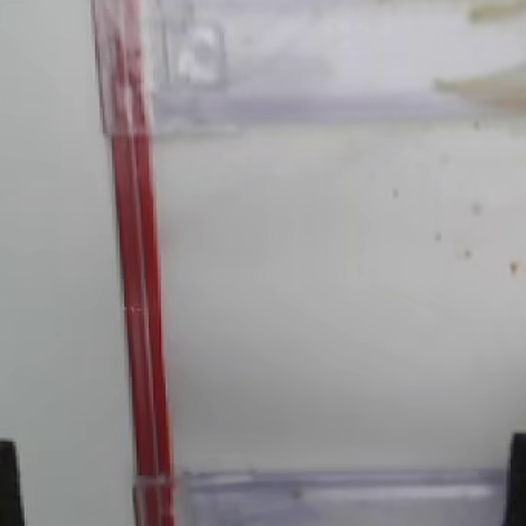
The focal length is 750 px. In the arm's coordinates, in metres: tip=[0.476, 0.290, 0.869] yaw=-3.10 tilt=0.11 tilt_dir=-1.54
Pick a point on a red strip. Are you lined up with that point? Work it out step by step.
Red strip: at (115, 22)
Where the gripper would land: (258, 321)
Offset right in the picture ~ -0.037 m
Offset up in the picture ~ 0.082 m
Picture right, in the arm's axes = (cos(yaw), sin(yaw)) = (cos(-3.10), sin(-3.10)) = (-0.999, -0.042)
Picture up, in the arm's axes = (-sin(yaw), cos(yaw)) = (0.042, -0.999)
Move = offset right * picture right + offset up * picture up = -0.037 * (-0.999, -0.042) + 0.082 * (0.042, -0.999) = (0.040, -0.080) m
New position = tip + move = (0.476, 0.290) + (0.040, -0.080) = (0.516, 0.210) m
Length of the move = sqrt(0.040**2 + (-0.080)**2) = 0.089 m
Lined up (within 0.02 m)? 0.089 >= 0.02, so no
